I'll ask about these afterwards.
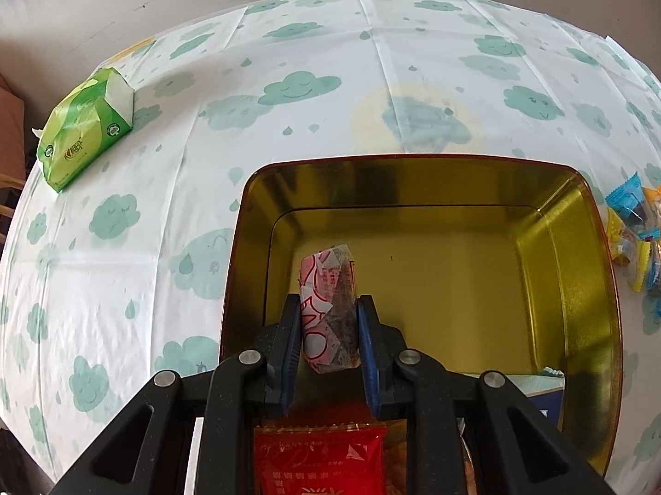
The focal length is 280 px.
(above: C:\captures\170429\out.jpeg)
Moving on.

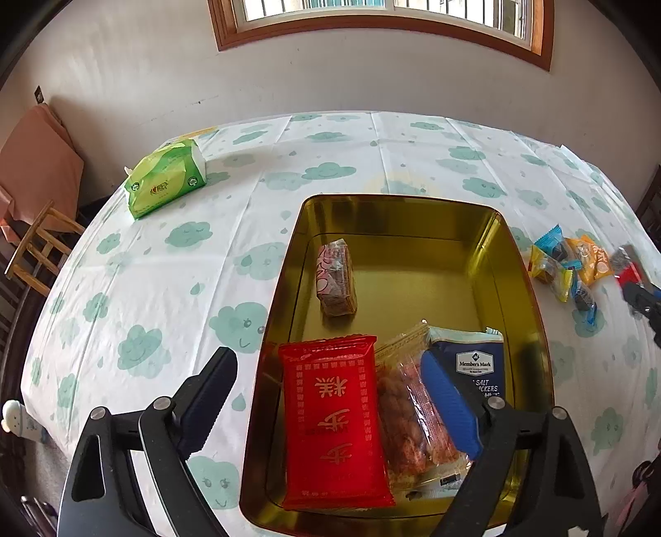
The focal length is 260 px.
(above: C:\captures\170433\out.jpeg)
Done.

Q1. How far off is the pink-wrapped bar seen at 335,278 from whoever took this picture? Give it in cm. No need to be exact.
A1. around 18 centimetres

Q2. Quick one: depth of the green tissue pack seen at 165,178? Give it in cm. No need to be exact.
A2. around 29 centimetres

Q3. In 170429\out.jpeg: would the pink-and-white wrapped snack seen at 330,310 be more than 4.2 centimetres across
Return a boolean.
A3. false

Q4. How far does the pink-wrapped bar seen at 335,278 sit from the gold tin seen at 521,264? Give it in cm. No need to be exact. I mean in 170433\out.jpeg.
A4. around 14 centimetres

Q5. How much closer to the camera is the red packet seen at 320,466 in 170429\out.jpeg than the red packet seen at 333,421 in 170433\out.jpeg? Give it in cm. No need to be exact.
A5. 4 centimetres

